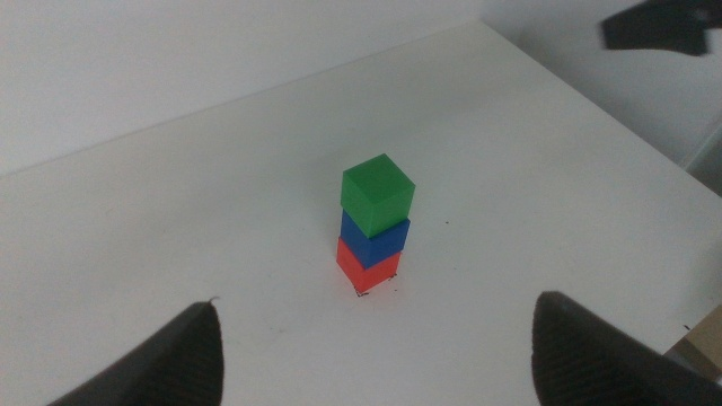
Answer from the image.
**Question:** how far forward along the gripper's axis is the blue cube seen at 375,248 relative to the finger tips
**Answer:** About 14.0 inches.

**Question:** how far forward along the gripper's axis is the green cube seen at 377,187 relative to the finger tips
**Answer:** About 13.3 inches.

**Question:** Tell me if the tool tip is pointed at the green cube seen at 377,187 with no more than 1 inch of miss. (yes/no)
**Answer:** No.

